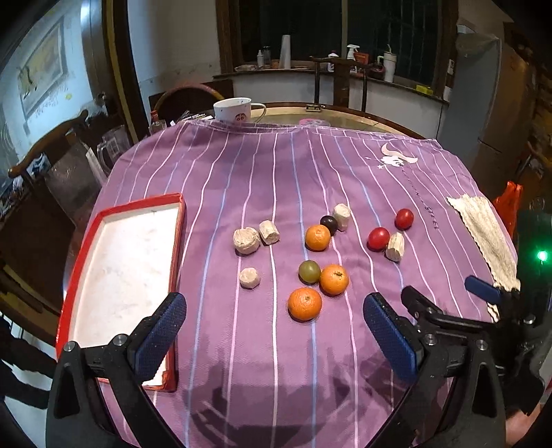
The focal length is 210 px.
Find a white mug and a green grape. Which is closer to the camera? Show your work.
White mug: at (232, 110), depth: about 46.3 cm
Green grape: at (309, 271), depth: about 24.1 cm
Comparison: 24.1 < 46.3
Closer to the camera: green grape
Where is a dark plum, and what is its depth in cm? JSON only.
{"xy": [328, 224], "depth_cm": 28.9}
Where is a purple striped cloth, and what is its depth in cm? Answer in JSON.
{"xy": [262, 179], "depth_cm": 39.7}
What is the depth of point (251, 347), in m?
0.201
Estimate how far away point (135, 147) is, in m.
0.401
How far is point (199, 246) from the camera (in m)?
0.292
